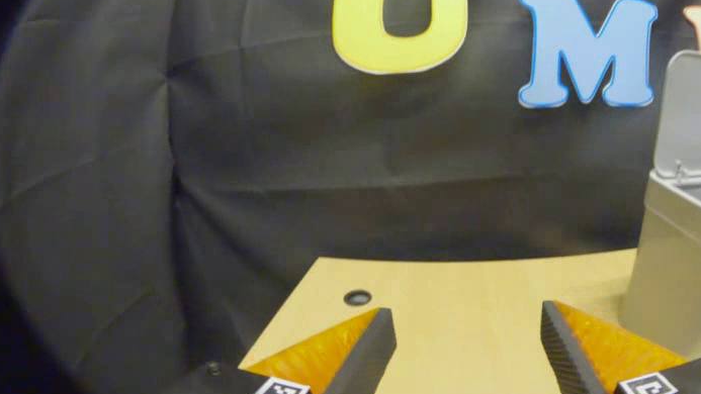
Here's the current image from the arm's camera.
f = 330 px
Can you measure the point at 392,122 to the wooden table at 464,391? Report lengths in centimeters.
Around 72.7 centimeters.
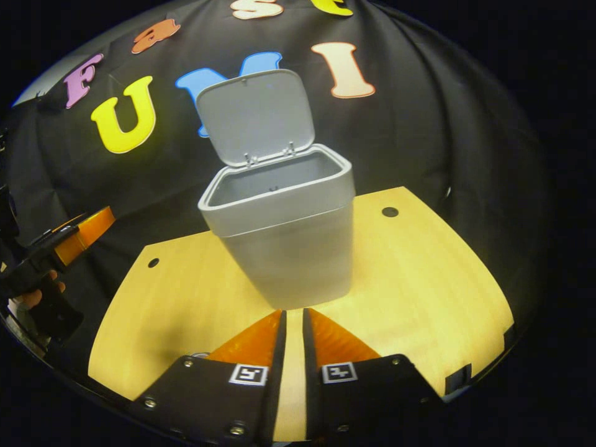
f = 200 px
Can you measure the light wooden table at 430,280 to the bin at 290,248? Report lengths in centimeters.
Around 33.9 centimeters.
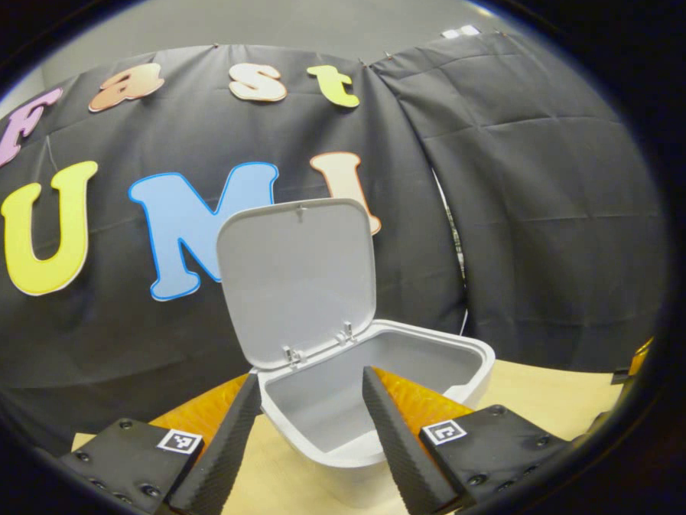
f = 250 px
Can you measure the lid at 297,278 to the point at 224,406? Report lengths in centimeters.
Around 24.2 centimeters.
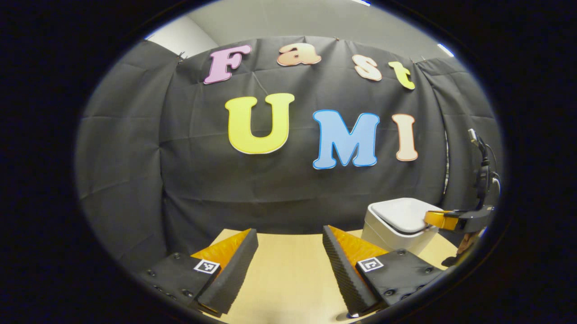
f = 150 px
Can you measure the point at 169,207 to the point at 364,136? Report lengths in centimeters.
Around 156.1 centimeters.
